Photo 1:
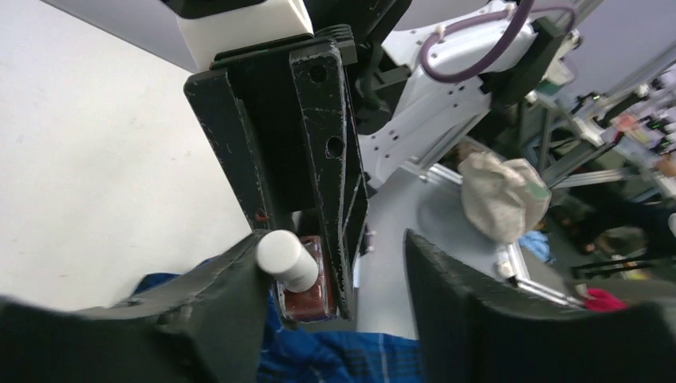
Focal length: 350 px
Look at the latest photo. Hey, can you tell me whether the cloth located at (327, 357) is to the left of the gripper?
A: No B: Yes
B: Yes
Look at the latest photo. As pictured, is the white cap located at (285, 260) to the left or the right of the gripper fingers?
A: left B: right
A: left
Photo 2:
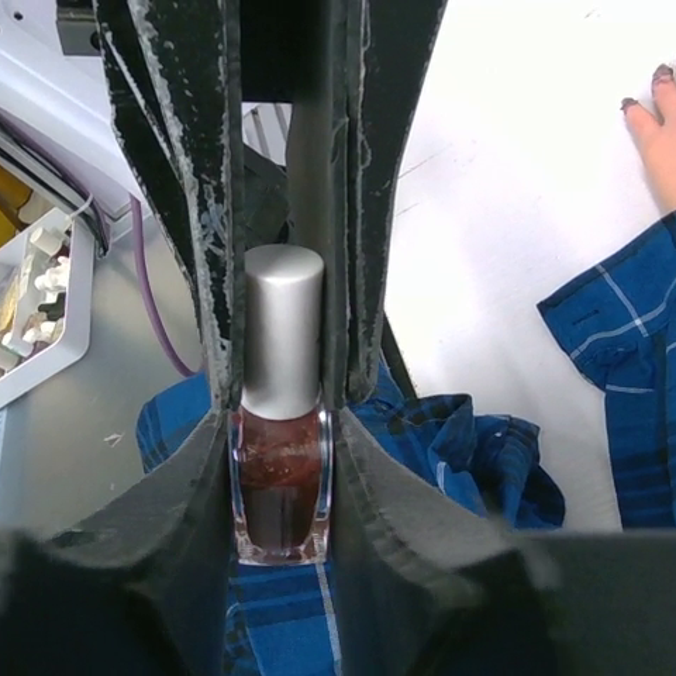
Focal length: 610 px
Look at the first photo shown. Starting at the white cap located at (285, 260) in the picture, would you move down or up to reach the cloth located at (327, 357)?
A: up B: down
B: down
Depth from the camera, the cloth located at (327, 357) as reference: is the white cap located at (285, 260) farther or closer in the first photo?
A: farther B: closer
B: closer
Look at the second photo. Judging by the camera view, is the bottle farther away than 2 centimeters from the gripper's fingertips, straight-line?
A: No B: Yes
B: Yes
